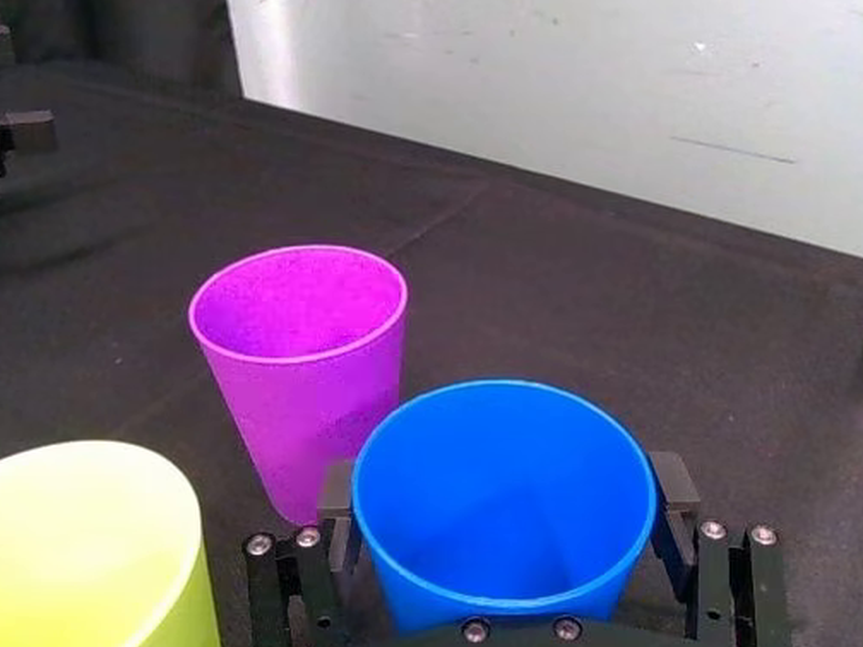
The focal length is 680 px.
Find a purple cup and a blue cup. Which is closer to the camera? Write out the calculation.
Purple cup: pixel (295, 324), depth: about 23.4 cm
Blue cup: pixel (505, 495), depth: about 18.9 cm
Depths: 18.9 < 23.4
Closer: blue cup
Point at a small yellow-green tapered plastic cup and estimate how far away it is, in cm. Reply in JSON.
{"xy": [60, 603], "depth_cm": 15.7}
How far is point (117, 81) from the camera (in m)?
0.67
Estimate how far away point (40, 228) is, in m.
0.41
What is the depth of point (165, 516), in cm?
14.7
